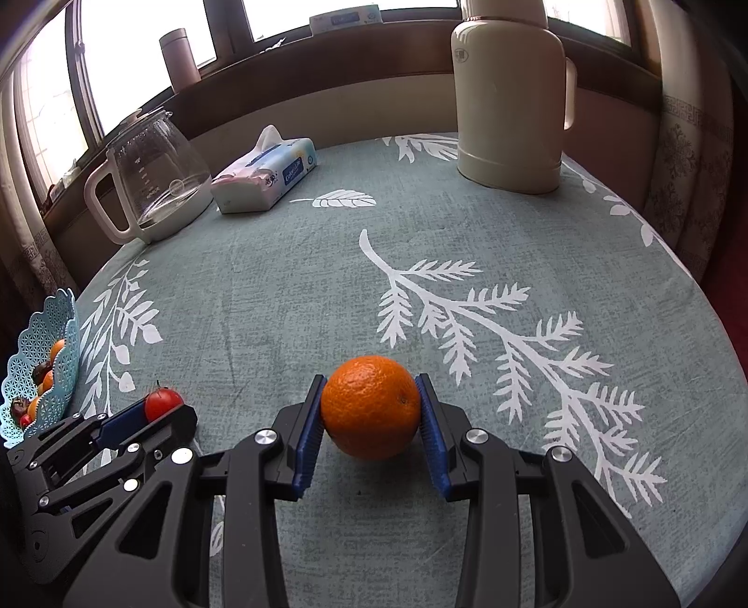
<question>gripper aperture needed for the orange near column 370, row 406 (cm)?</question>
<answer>3.6 cm</answer>
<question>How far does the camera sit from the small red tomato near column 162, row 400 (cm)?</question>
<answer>12.8 cm</answer>
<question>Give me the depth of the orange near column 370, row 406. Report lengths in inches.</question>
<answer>3.6 in</answer>
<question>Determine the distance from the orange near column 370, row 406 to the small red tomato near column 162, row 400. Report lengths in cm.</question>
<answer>12.7 cm</answer>
